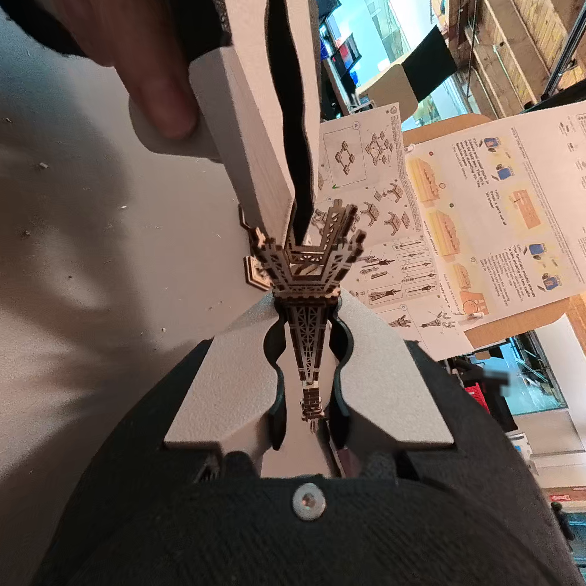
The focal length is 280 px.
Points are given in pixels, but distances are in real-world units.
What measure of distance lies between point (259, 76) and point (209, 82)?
0.051ft

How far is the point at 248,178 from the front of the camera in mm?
94

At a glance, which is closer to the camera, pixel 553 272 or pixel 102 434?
pixel 102 434

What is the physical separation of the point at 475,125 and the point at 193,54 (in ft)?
1.67

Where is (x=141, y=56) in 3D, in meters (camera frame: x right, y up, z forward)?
(-0.044, 0.069, 0.089)

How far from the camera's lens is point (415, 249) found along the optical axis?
0.38 metres

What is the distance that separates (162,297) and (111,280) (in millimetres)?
26

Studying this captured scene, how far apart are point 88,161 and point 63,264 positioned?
63 millimetres

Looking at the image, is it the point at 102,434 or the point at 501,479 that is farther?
the point at 102,434

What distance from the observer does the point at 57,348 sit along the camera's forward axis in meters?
0.11

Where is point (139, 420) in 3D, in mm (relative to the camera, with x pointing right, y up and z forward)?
(-37, -31, 68)

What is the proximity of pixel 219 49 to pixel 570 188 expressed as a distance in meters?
0.57

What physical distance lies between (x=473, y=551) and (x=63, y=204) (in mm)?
179

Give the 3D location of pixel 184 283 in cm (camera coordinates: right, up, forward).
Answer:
(-6.5, 0.5, 17.5)

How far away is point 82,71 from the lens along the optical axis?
17.2 centimetres

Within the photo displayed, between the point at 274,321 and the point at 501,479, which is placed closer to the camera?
the point at 501,479

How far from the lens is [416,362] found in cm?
8.2

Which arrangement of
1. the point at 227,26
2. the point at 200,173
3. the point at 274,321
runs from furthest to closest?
the point at 200,173 → the point at 274,321 → the point at 227,26

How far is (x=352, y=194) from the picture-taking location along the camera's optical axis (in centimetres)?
39.6

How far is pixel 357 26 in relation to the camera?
477.1 centimetres

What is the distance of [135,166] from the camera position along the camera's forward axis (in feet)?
0.59

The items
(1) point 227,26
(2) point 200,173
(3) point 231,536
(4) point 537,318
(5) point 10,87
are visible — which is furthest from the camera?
(4) point 537,318

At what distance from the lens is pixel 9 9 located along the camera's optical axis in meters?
0.12
